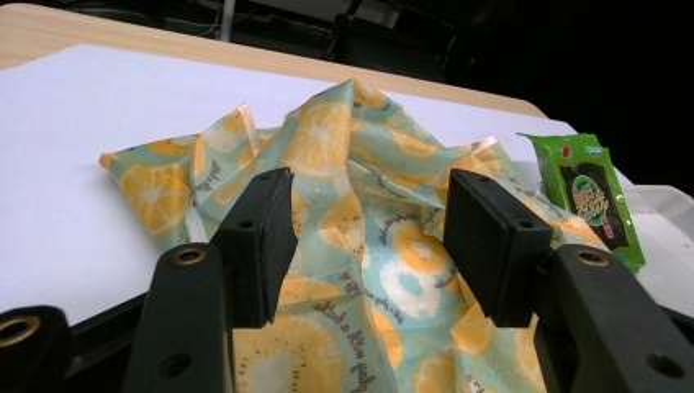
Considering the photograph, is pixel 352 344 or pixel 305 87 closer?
pixel 352 344

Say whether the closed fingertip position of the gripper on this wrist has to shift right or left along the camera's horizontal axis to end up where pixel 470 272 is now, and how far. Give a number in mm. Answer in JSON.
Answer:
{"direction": "right", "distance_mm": 28}

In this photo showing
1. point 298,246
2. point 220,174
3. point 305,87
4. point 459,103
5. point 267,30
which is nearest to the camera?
point 298,246

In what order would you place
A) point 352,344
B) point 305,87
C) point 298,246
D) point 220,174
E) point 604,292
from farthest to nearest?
point 305,87 → point 220,174 → point 298,246 → point 352,344 → point 604,292

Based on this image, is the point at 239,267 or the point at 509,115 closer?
the point at 239,267

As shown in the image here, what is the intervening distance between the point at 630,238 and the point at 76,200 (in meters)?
0.448

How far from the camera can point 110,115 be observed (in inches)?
10.32

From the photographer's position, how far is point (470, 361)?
0.199 meters

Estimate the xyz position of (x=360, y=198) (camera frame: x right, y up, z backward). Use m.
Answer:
(0.011, -0.002, -0.289)

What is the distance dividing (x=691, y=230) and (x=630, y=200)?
0.105m

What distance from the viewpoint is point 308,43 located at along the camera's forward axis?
6.615 feet

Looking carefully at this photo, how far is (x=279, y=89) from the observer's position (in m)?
0.370

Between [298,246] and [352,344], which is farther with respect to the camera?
[298,246]

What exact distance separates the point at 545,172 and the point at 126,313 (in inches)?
14.64

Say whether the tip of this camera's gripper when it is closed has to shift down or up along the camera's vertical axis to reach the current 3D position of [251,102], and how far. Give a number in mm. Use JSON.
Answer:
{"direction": "up", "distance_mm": 85}

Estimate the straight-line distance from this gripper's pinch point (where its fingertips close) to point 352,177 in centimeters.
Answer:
14.3

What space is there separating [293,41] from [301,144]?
6.532 feet

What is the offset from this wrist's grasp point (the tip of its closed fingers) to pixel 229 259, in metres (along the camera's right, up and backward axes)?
(-0.030, -0.018, 0.030)

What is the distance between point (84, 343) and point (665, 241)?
1.952 ft

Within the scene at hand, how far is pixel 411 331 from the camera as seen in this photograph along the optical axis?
0.758ft

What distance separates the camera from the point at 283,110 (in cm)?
34.7

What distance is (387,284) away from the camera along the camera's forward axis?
251 millimetres

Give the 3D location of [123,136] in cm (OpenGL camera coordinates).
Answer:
(-16.0, 4.3, -25.3)

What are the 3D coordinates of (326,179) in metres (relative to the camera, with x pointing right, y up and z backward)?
(-0.010, 0.008, -0.169)

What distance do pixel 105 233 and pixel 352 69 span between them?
0.399m

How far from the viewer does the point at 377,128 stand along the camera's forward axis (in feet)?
0.761

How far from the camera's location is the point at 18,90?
0.812ft
